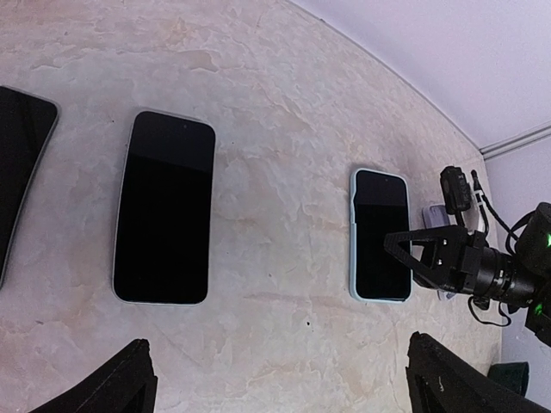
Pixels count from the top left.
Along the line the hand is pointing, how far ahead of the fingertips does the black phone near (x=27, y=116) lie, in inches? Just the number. 4.6
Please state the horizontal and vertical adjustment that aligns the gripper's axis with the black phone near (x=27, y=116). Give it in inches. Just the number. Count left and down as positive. [7.2, -2.9]
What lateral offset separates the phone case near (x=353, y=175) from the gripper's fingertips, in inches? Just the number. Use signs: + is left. -3.5
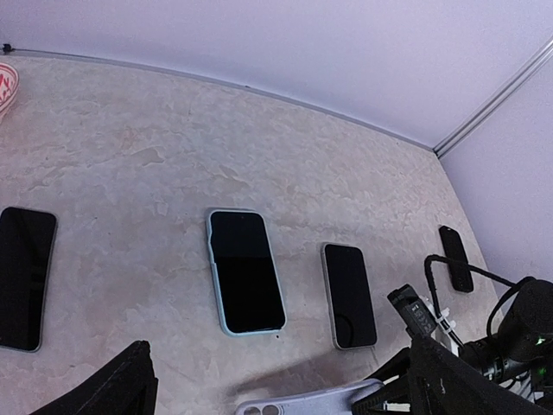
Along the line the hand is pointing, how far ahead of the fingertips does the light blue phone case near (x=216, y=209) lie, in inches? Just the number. 10.8
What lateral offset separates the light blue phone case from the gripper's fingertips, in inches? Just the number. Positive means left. 3.0
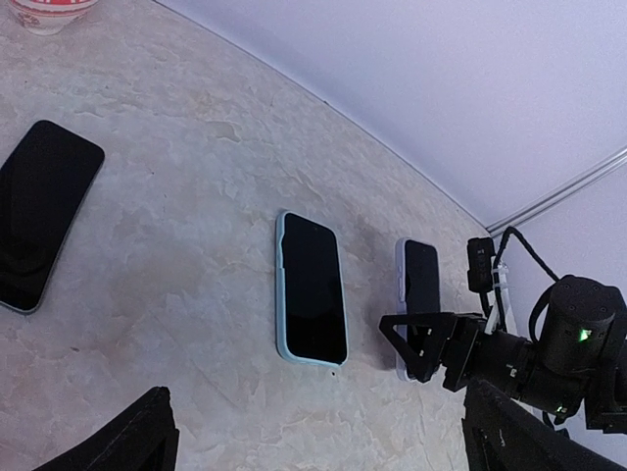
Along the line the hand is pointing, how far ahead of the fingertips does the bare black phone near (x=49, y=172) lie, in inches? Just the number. 5.4
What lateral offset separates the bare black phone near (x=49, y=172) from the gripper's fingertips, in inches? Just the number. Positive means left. 7.6
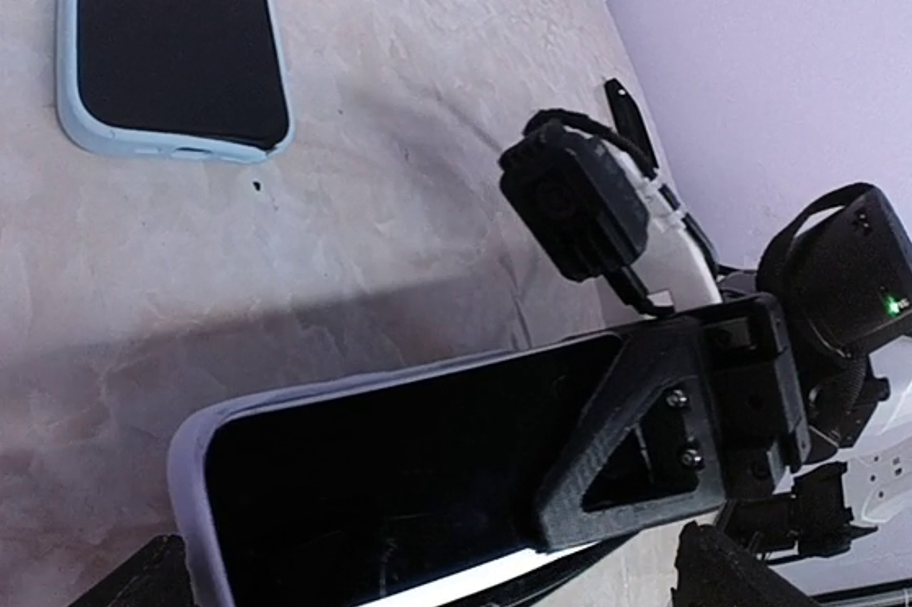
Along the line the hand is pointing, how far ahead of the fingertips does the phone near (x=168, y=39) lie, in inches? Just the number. 3.9
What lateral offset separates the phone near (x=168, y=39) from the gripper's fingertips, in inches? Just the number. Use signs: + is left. 2.9
